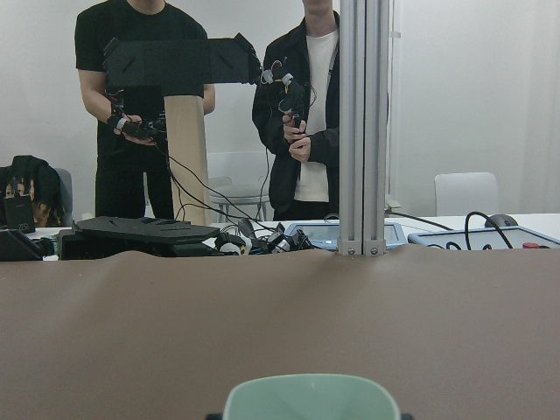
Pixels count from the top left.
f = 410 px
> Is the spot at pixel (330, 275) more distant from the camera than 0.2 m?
Yes
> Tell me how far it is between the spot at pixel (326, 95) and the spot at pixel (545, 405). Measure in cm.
125.4 cm
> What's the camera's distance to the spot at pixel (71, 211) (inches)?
87.2 in
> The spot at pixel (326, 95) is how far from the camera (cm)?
141.0 cm
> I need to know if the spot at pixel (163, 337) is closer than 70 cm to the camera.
Yes
